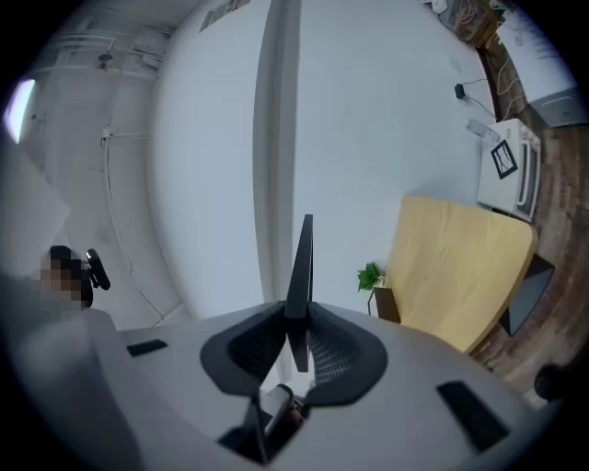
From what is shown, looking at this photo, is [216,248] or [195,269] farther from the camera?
[195,269]

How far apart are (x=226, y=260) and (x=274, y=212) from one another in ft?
1.693

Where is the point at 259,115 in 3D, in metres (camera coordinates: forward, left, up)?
(0.595, 0.195, 0.637)

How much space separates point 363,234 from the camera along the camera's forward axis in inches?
29.33

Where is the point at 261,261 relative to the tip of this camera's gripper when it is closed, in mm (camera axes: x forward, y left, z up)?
(787, 223, -125)

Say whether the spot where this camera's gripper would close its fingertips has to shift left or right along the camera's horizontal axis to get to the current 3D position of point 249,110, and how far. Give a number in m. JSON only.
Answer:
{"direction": "left", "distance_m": 0.234}

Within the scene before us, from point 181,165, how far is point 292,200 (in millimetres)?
951

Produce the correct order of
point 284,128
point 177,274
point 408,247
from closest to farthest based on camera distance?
point 408,247, point 284,128, point 177,274

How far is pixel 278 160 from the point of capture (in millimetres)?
769

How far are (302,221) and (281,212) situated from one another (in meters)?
0.148

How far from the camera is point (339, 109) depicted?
1.860 feet

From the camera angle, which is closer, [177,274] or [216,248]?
[216,248]

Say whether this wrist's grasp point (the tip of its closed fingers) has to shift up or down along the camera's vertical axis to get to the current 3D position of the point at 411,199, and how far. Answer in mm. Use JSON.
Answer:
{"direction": "up", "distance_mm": 213}

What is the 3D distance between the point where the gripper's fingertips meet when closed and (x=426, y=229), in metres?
0.551

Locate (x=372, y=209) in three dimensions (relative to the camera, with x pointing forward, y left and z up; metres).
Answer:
(0.688, -0.406, 0.137)

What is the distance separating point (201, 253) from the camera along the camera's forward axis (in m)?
1.075

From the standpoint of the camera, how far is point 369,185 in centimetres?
65.3

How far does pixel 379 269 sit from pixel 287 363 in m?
2.050

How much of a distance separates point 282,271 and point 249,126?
3.151 feet

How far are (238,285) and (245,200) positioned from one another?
0.680m

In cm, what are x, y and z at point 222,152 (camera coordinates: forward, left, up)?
(68.9, 43.6, 48.4)

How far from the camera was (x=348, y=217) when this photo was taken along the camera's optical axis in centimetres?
74.7

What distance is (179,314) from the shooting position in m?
1.671

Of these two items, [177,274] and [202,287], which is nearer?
[202,287]

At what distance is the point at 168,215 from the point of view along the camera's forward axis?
113.3cm

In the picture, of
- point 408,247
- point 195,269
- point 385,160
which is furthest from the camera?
point 195,269

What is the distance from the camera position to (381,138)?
55.3 centimetres
